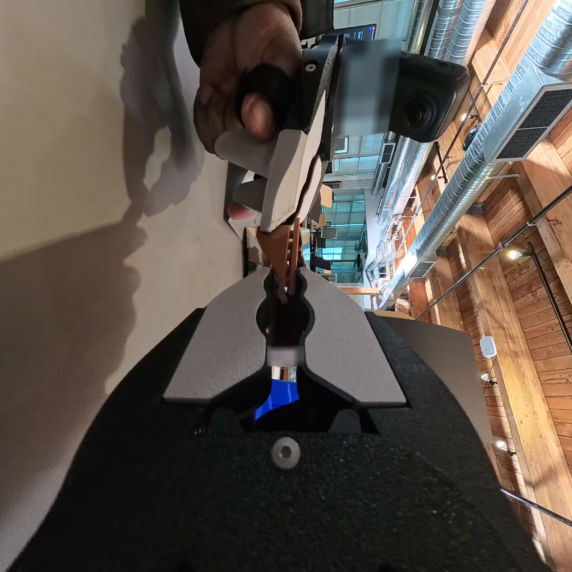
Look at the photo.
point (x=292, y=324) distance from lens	583 millimetres
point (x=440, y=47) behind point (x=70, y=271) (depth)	3789 millimetres
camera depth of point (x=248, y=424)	236 millimetres
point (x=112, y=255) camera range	137 millimetres
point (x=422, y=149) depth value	4813 millimetres
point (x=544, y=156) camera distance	2578 millimetres
